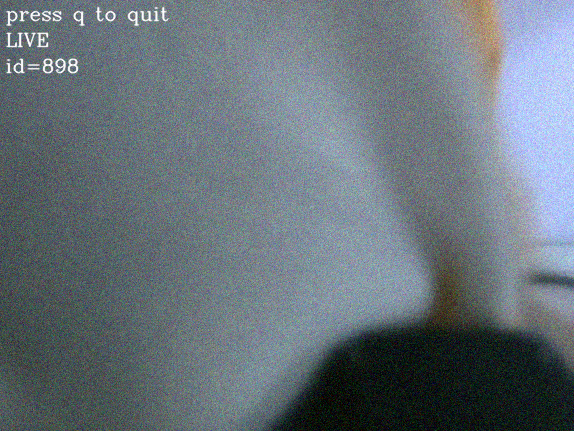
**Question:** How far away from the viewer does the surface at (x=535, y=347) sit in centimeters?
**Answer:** 3.3

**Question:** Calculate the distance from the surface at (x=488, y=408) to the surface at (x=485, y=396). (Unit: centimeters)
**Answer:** 0.1

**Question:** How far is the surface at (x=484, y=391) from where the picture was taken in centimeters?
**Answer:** 3.0

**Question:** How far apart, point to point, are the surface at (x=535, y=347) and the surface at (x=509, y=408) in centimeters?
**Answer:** 0.7

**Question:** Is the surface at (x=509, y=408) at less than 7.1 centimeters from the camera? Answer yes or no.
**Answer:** yes

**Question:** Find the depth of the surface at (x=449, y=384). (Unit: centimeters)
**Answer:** 3.1

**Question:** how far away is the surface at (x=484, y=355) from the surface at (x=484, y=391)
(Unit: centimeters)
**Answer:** 0.3

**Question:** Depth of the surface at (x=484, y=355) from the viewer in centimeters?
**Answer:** 3.2

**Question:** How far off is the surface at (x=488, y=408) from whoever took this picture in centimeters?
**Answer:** 2.9

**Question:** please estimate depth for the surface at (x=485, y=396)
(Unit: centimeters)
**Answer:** 3.0

